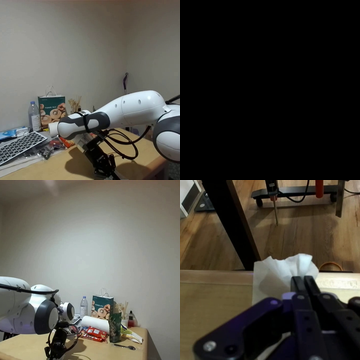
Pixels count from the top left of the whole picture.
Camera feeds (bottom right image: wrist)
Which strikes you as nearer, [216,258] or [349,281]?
[349,281]

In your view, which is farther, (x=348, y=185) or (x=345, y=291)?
(x=348, y=185)

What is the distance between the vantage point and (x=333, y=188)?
4.484 ft

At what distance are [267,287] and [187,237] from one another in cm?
146.3

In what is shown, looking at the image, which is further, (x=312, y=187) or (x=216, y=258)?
(x=312, y=187)

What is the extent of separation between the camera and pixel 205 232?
1469mm

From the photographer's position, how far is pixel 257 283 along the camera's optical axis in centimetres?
18.3

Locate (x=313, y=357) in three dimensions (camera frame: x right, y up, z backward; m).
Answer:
(0.016, -0.032, -0.070)

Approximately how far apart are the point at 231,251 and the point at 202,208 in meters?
0.604

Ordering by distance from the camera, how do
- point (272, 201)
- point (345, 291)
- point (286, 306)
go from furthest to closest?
point (272, 201) > point (345, 291) > point (286, 306)

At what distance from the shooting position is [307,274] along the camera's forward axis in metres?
0.172

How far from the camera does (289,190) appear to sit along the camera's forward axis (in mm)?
1423

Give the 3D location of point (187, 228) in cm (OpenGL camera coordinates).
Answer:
(-65.4, 32.8, -153.5)

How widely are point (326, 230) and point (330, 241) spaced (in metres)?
0.104

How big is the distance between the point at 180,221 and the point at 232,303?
5.417ft

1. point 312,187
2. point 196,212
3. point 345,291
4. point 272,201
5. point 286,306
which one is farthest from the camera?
point 196,212

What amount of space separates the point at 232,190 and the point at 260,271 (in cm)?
51.1

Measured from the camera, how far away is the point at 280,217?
1414 mm

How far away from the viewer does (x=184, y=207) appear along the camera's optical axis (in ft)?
5.294

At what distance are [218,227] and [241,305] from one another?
1391mm

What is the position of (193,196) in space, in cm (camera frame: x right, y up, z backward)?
(-68.4, 65.2, -172.0)

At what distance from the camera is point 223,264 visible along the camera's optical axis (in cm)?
124.5

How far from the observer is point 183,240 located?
57.37 inches
